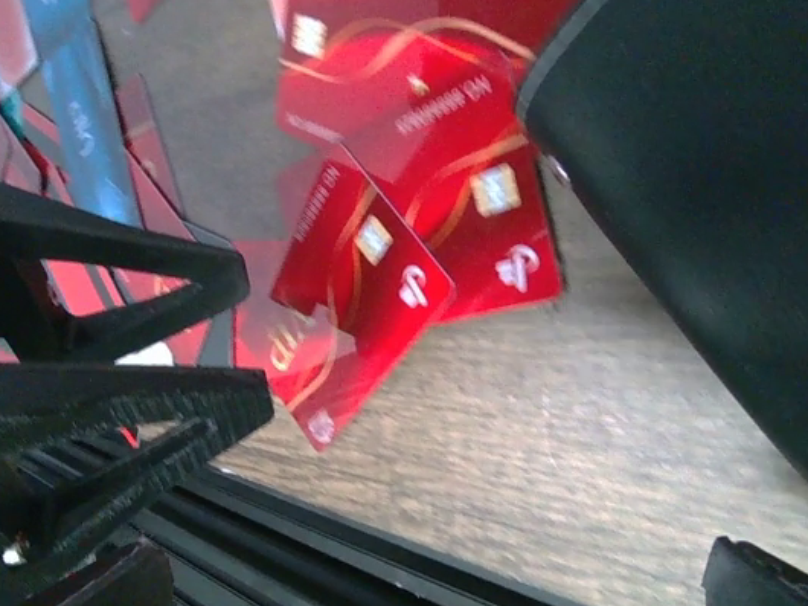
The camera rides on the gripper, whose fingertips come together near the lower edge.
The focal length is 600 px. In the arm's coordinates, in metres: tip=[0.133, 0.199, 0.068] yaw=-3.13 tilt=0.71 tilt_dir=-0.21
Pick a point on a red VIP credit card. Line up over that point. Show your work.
Red VIP credit card: pixel (359, 264)
Where the gripper would land: (594, 459)
Offset right in the image ≈ -0.072 m
Offset up in the image ≈ 0.038 m
Image right, in the arm's axes = (cos(yaw), sin(yaw)) = (cos(-3.13), sin(-3.13)) = (-1.000, -0.012)
Image up, in the arm's axes = (-sin(yaw), cos(yaw)) = (0.012, -1.000)
Move = offset right × image right + offset up × image up = -0.072 × (-1.000, -0.012) + 0.038 × (0.012, -1.000) = (0.072, -0.037) m
New position = tip + move = (0.133, 0.199) + (0.072, -0.037) = (0.205, 0.162) m
Distance to move = √(0.072² + (-0.037)²) = 0.081 m
Lined up before moving (within 0.02 m)? 0.081 ≥ 0.02, so no
